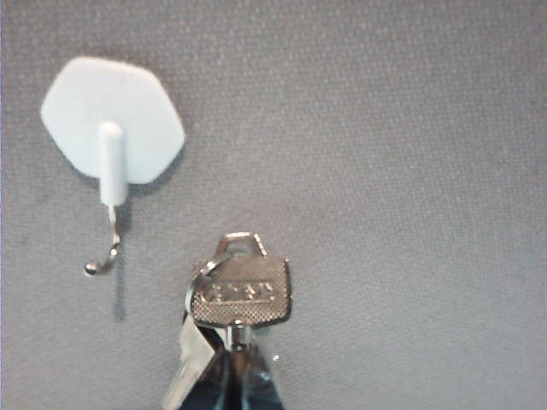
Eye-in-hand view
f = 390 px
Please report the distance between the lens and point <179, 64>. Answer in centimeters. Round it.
9 cm.

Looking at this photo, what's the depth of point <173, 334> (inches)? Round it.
5 in.

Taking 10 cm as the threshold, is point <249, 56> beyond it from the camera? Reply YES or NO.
NO.

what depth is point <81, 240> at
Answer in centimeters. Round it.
11 cm.

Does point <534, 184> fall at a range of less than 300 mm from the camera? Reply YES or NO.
YES.

